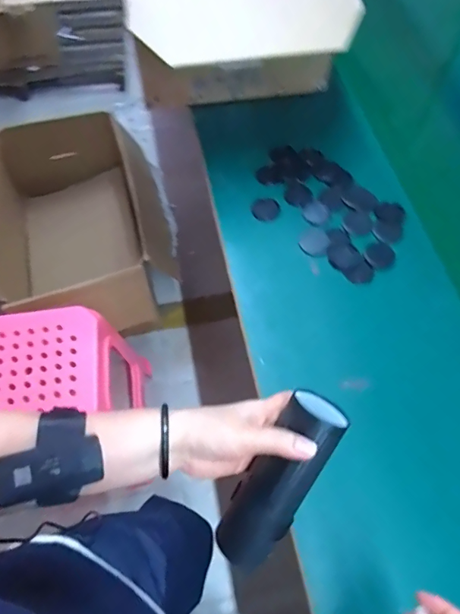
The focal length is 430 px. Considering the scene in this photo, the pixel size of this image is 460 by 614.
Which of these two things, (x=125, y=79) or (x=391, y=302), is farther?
(x=125, y=79)

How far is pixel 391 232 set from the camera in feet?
2.473

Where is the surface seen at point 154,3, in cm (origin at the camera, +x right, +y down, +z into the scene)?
(-12.0, -48.4, 69.2)

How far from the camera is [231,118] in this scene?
905 millimetres

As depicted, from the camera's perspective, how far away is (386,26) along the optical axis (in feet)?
4.547

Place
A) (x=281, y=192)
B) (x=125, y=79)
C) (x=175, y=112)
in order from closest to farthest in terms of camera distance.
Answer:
(x=281, y=192), (x=175, y=112), (x=125, y=79)

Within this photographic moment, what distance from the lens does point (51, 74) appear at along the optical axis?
6.702ft

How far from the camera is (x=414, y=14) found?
139.2 cm

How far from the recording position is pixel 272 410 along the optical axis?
385 millimetres

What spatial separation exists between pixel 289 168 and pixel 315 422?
58.4cm

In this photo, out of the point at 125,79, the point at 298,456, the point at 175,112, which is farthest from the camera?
the point at 125,79

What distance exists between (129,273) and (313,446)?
87.1cm

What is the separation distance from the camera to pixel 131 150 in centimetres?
146.7

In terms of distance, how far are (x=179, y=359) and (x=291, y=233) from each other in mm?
741

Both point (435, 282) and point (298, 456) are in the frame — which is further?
point (435, 282)

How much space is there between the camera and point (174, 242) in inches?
54.16

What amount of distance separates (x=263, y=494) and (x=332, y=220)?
0.518 meters

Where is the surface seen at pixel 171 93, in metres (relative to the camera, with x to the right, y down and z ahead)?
(-0.121, -0.441, 0.895)

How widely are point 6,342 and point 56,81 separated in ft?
5.367

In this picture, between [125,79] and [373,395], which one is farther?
[125,79]

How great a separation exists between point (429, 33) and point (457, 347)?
4.140ft

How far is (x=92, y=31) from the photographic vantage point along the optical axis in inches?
83.68

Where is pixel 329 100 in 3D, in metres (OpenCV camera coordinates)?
(0.208, -0.433, 0.912)
